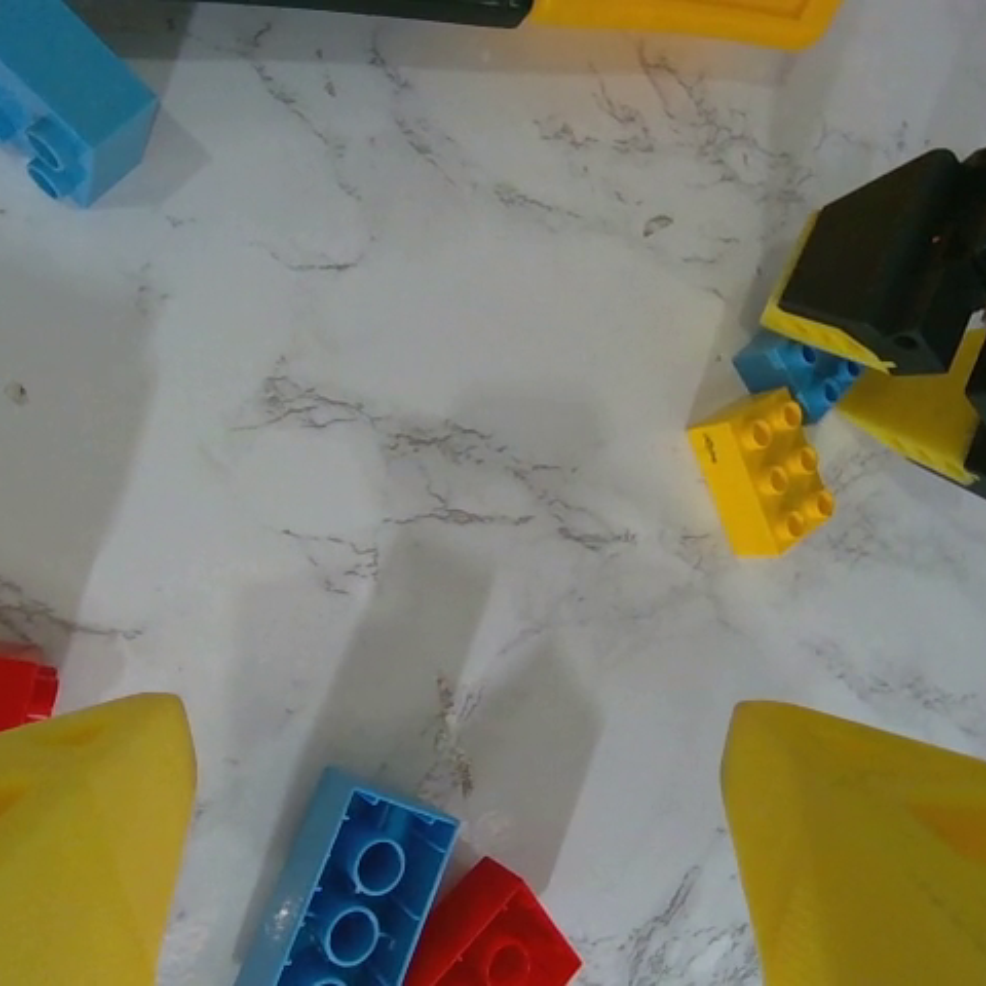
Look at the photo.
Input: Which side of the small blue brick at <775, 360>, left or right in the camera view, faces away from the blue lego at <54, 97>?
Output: Right
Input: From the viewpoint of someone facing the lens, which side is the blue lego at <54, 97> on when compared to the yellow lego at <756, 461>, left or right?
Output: Right
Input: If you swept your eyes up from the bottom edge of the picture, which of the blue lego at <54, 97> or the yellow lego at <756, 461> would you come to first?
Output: The yellow lego
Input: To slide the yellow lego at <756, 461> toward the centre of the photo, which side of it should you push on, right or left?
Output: Right
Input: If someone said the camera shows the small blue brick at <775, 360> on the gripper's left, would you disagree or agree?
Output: Disagree
